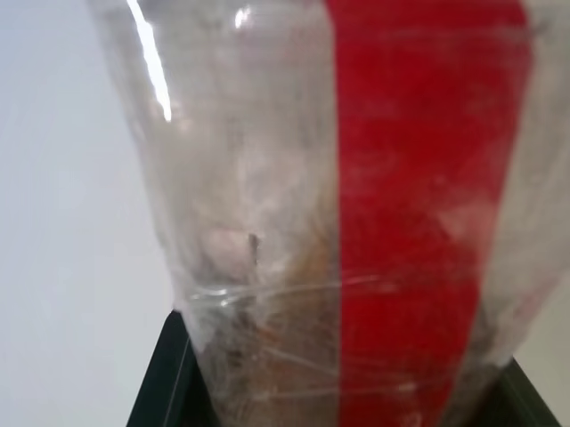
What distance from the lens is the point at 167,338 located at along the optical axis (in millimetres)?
69

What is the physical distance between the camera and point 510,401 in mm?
65

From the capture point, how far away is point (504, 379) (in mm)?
68

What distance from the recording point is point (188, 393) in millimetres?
61

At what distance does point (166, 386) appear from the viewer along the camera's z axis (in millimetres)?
61

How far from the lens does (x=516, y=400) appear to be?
0.064 metres
